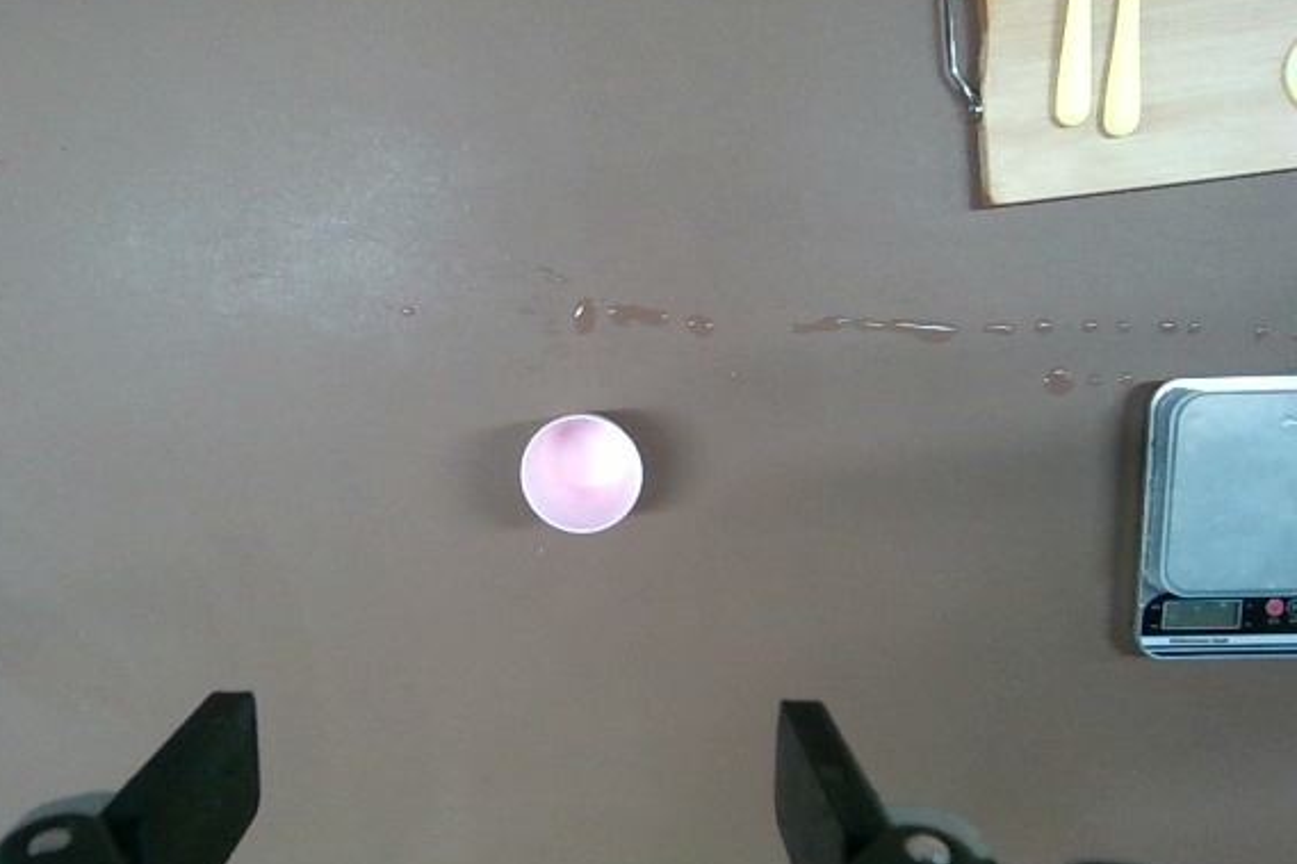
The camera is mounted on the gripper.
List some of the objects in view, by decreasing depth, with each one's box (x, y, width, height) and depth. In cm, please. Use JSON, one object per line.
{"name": "pink cup", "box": [520, 415, 123, 118], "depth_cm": 64.5}
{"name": "digital kitchen scale", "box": [1135, 376, 162, 283], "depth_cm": 60.3}

